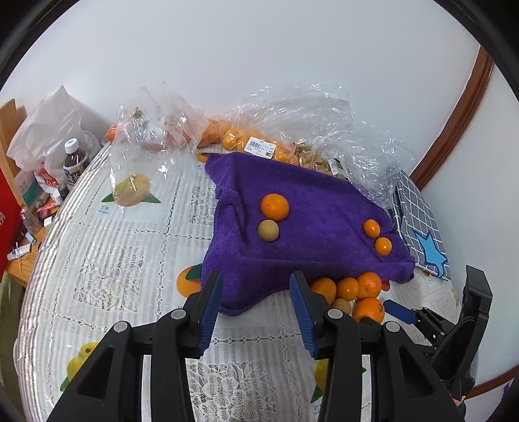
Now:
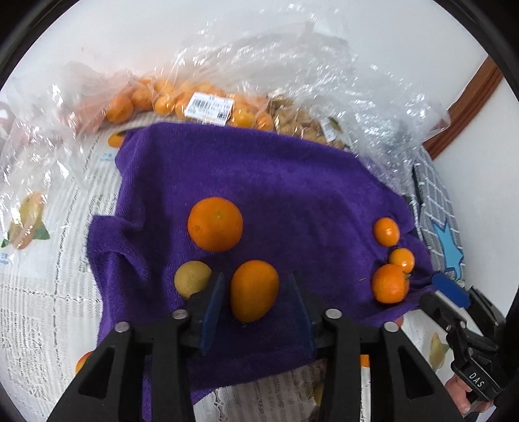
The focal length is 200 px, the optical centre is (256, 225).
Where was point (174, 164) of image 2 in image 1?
[246, 178]
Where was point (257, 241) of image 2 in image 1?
[293, 221]
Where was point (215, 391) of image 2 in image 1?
[273, 294]
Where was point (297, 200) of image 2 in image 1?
[314, 206]
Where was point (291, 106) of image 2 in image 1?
[310, 151]
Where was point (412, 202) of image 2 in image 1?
[395, 215]
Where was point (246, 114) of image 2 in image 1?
[283, 154]
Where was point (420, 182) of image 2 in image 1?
[402, 202]
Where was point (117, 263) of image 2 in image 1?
[233, 210]
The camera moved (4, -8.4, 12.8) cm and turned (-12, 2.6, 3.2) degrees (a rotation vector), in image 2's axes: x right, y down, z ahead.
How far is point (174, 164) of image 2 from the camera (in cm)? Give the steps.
Match in image 1: (246, 178)
Lens distortion: too large to triangulate
Depth by eye ≈ 17.1 cm
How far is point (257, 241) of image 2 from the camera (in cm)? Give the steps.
Match in image 1: (293, 221)
Lens distortion: small
Corrected for the turn = (293, 221) rotated by (12, -2.6, -3.2) degrees = (283, 177)
Disparity in y = 177 − 241 = -64 px
Pixels from centre = 177 − 225 = -48 px
Depth = (focal length × move down − pixels from centre × move ahead) ÷ disparity = (200 × (-8.4) − (-48) × 12.8) ÷ (-64) = (-1680 − (-614.4)) ÷ (-64) = -1065.6 ÷ (-64) = 16.6 cm
